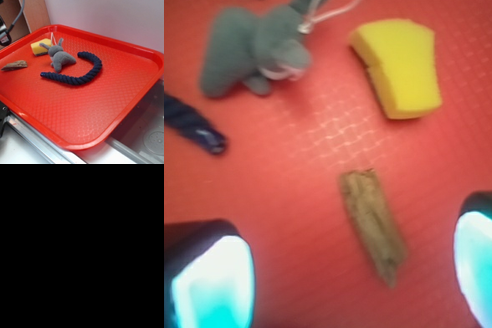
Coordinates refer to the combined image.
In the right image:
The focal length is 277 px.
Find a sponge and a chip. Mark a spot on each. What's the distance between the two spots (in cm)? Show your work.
Sponge: pixel (402, 68), depth ≈ 14.6 cm
Chip: pixel (373, 223), depth ≈ 14.1 cm
Gap in the image plane ≈ 8.2 cm
Depth gap = 14.6 - 14.1 = 0.5 cm
Distance = √(gap in the image plane² + depth gap²) = √(8.2² + 0.5²) = 8.2 cm
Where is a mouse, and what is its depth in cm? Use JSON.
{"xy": [259, 47], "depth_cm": 13.0}
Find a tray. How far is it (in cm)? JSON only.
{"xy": [476, 59], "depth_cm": 18.3}
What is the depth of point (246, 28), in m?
0.14
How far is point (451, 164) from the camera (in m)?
0.17
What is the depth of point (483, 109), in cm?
17.8
